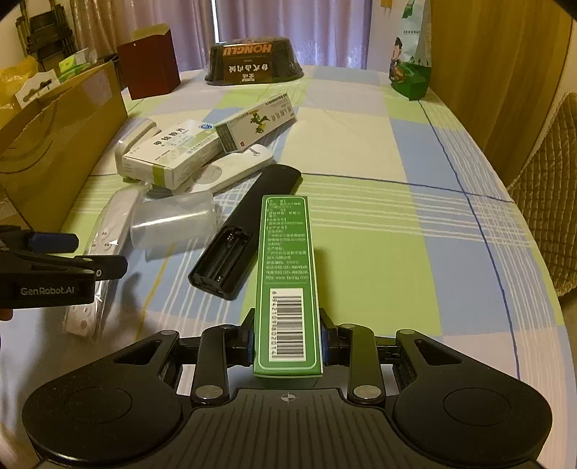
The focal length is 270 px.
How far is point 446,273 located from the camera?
20.1 centimetres

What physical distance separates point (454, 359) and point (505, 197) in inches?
12.58

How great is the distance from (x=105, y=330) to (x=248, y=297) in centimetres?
12.3

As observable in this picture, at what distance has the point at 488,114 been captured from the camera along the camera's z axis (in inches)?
21.58

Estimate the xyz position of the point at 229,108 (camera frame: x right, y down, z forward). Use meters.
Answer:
(-0.096, -0.233, 0.396)

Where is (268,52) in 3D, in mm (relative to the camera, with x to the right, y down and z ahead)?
(-38, -386, 425)

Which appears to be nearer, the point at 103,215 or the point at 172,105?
the point at 103,215

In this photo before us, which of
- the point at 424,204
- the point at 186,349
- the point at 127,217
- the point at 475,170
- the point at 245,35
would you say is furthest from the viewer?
the point at 245,35

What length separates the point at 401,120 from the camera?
369 mm

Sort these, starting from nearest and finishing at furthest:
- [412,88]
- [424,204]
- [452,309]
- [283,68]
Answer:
[452,309] < [424,204] < [412,88] < [283,68]

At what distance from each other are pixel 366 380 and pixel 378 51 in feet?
4.497

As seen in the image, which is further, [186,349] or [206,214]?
[206,214]

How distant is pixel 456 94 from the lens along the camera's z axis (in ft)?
1.768

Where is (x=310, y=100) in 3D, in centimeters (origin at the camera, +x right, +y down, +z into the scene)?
(3.9, -25.4, 40.8)

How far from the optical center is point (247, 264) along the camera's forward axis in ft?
0.674

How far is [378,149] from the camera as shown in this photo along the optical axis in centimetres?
31.4

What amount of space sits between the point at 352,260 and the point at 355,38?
4.624ft

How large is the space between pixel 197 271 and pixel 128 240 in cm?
9.6

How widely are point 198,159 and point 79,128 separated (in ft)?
0.715

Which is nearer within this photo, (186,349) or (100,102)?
(186,349)

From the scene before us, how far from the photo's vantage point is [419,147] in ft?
1.053

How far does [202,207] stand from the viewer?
0.216 metres

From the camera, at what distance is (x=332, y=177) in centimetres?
27.8
